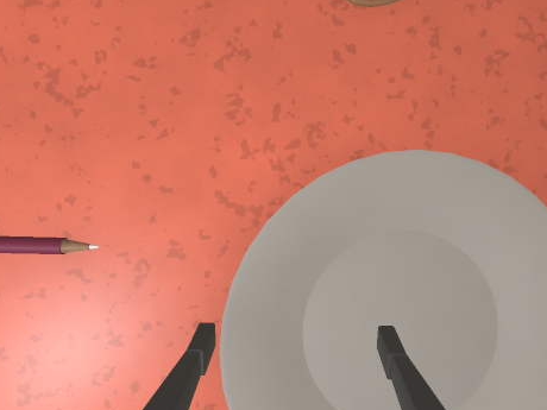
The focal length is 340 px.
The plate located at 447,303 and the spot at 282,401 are 110 millimeters apart.
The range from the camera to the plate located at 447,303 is 200 millimeters.
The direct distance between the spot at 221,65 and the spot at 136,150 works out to 68 millimeters.
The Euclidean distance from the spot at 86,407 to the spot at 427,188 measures 225 millimeters.
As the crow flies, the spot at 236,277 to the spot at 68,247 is 91 millimeters.
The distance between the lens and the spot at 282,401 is 190 millimeters.
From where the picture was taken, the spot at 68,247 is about 187 millimeters away.
